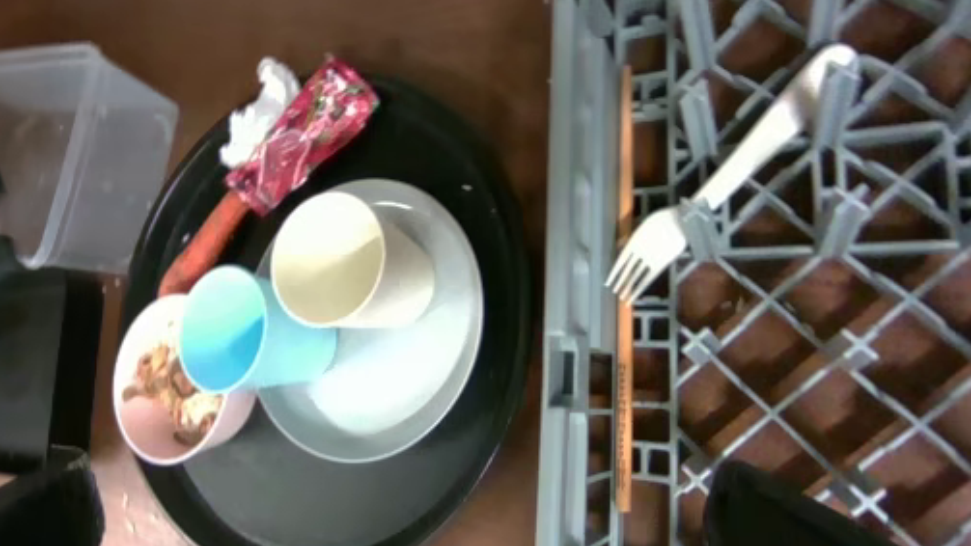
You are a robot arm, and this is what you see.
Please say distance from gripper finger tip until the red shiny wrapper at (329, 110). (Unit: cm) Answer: roughly 39.7 centimetres
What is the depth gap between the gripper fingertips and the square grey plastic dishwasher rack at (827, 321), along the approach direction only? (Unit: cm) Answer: roughly 19.0 centimetres
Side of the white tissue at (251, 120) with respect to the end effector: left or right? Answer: left
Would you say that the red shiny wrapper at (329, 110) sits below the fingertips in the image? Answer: no
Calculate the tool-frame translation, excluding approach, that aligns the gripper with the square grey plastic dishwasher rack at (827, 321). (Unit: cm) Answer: right 20.8 centimetres, then down 7.9 centimetres
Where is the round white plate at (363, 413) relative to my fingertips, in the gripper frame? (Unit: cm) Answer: left 2.2 centimetres, then down 19.4 centimetres, then forward 26.5 centimetres
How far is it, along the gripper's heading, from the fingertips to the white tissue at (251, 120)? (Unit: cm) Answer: roughly 41.6 centimetres
